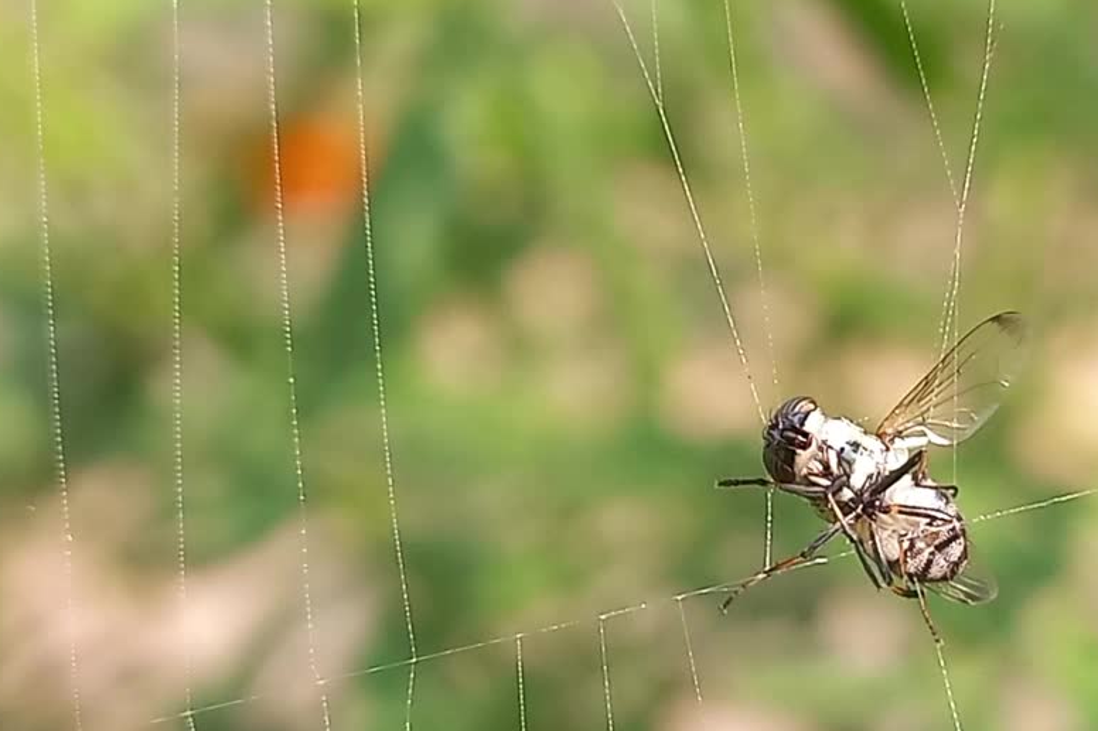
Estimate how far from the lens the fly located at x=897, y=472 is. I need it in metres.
0.062
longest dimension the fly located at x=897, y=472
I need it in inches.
0.4
